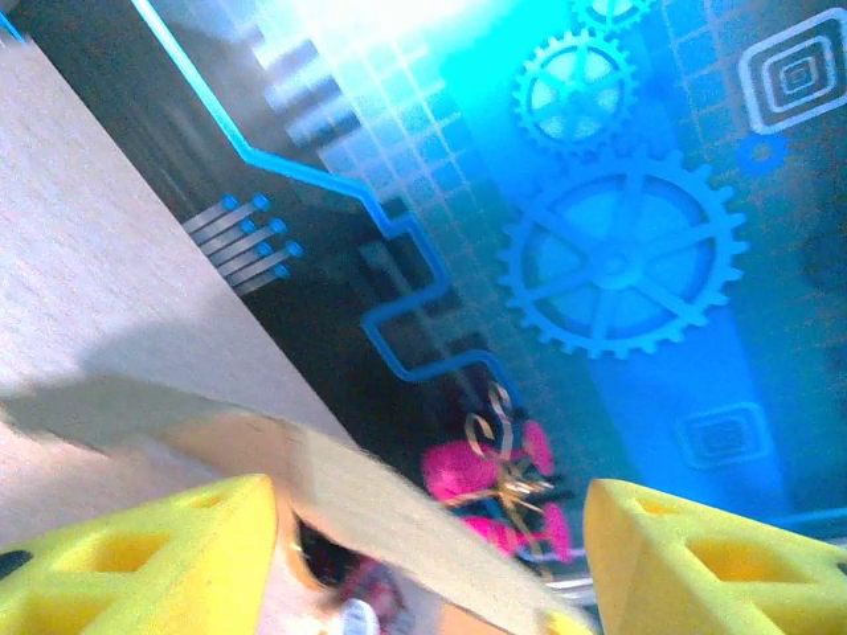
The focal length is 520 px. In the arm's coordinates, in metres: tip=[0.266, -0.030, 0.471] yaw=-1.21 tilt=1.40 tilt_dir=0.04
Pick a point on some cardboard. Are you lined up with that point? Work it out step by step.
Cardboard: at (433, 539)
Going straight down, the gripper lands: left of the image
Gap right in the image ≈ 0.125 m
Gap up in the image ≈ 0.044 m
Image right, in the arm's axes = (cos(yaw), sin(yaw)) = (cos(-1.21), sin(-1.21)) = (0.353, -0.936)
Image up, in the arm's axes = (-sin(yaw), cos(yaw)) = (0.936, 0.353)
Move = gap right × image right + gap up × image up = 0.125 × (0.353, -0.936) + 0.044 × (0.936, 0.353) = (0.085, -0.101) m
Target = tip + move = (0.266, -0.030) + (0.085, -0.101) = (0.351, -0.131) m
Length of the move = √(0.085² + (-0.101)²) = 0.132 m
Lined up (within 0.02 m)? 0.132 ≥ 0.02, so no
